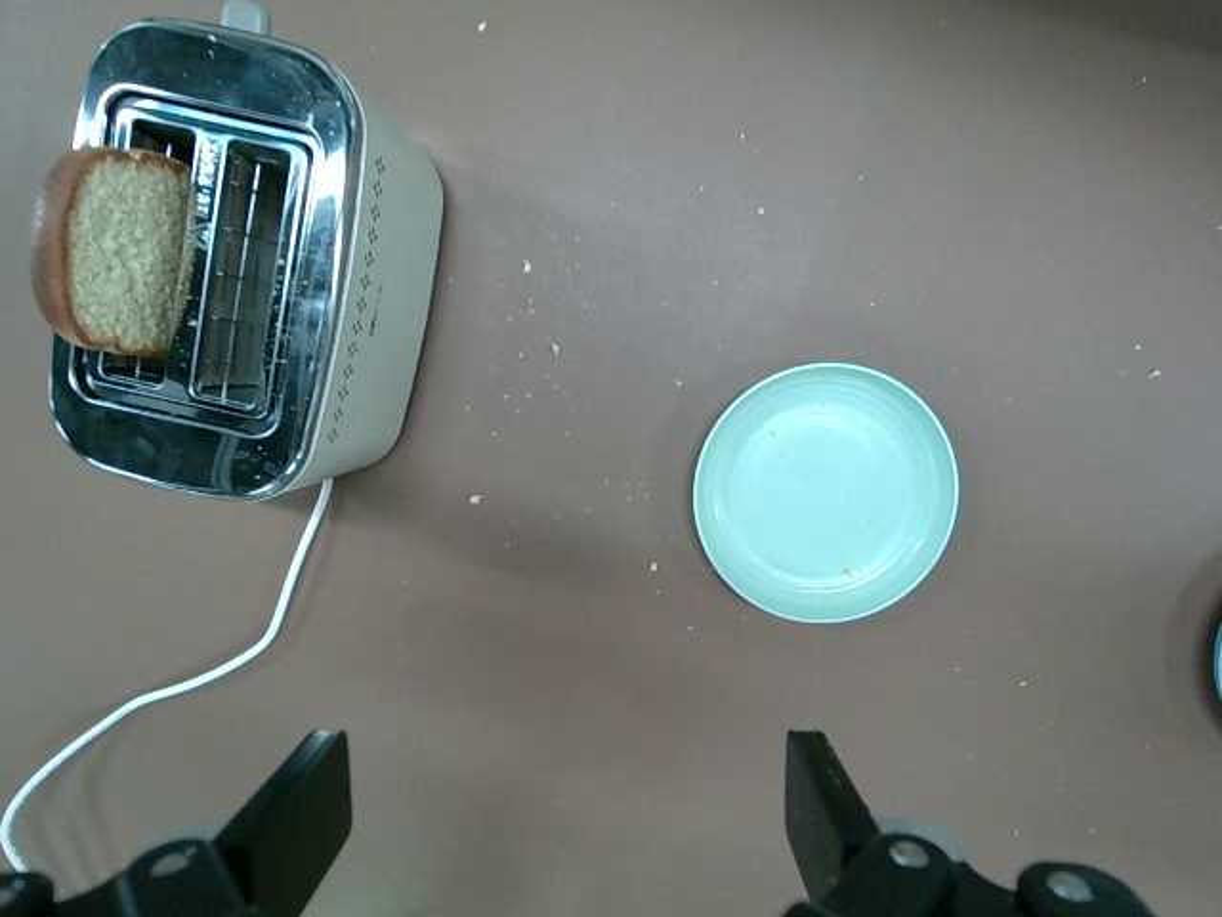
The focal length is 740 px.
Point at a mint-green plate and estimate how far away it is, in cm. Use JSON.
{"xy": [825, 495], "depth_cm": 57.1}
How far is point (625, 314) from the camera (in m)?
0.566
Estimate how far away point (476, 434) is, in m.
0.582
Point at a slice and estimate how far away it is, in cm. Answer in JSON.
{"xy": [111, 249], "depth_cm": 36.9}
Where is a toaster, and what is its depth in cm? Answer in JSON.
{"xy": [277, 392], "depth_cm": 40.1}
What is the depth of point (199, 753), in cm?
62.4
